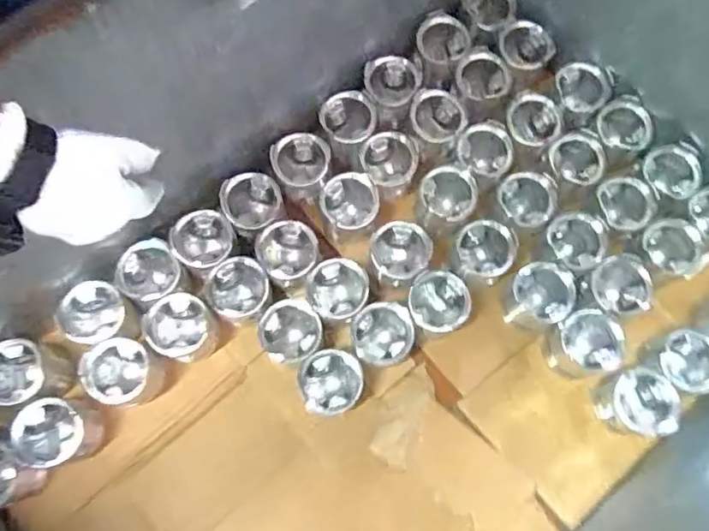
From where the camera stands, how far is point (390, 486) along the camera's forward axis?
0.812 m

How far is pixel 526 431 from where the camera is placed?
0.840 m

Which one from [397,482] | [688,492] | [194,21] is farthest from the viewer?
[397,482]

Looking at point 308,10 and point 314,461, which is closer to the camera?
point 308,10

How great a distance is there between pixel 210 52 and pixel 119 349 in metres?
0.406

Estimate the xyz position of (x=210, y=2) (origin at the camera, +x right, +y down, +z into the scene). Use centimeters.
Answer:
(-13.8, -25.3, 56.7)

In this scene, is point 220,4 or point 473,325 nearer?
point 220,4

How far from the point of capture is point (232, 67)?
0.672 metres

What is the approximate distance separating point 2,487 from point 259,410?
335 millimetres

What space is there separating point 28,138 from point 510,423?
0.701 metres

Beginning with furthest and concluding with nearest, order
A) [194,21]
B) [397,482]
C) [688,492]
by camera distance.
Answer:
[397,482], [688,492], [194,21]

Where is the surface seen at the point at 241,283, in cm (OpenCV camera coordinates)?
(-16.2, 2.6, 84.6)

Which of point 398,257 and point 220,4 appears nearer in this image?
point 220,4

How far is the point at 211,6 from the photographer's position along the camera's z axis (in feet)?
1.878

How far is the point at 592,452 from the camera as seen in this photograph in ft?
2.728

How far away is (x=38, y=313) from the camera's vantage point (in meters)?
0.802

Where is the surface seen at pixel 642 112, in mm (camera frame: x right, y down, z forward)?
(430, -228, 883)

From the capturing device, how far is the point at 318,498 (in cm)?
82.0

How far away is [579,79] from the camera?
0.922 meters

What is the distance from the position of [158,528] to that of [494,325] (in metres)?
0.547

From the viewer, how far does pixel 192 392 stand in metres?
0.870

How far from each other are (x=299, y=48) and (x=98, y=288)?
0.415 meters

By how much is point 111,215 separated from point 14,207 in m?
0.078
